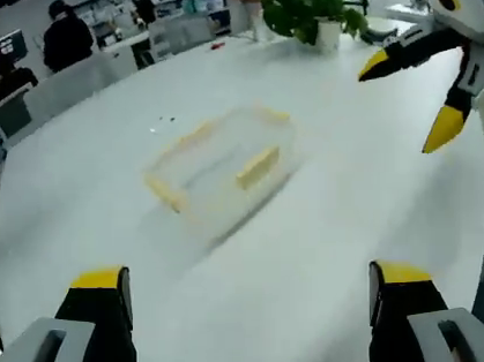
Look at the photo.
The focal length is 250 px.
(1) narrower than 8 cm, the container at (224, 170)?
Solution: no
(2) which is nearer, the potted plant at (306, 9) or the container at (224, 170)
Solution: the container
